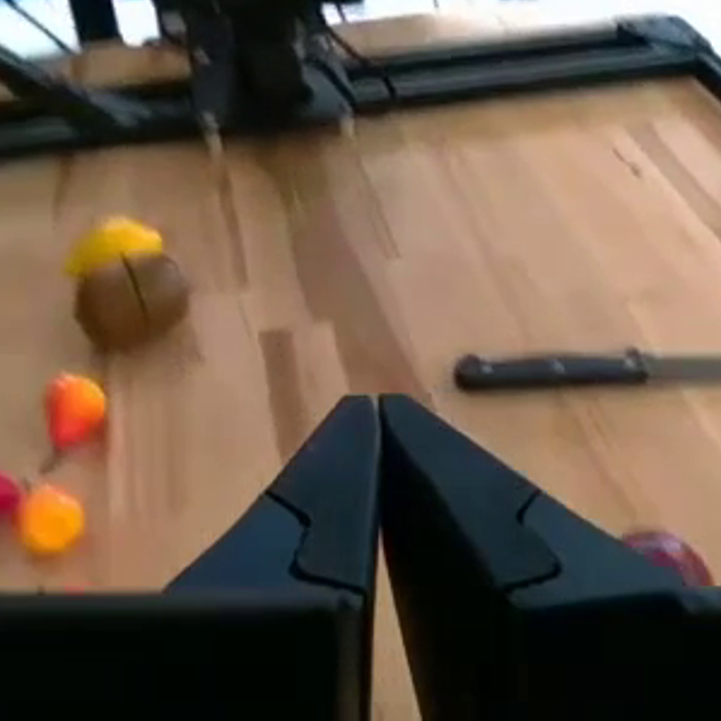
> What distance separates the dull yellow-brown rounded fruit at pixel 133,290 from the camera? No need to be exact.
I'd estimate 45 centimeters.
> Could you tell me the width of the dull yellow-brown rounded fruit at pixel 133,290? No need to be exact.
I'd estimate 6 centimeters.
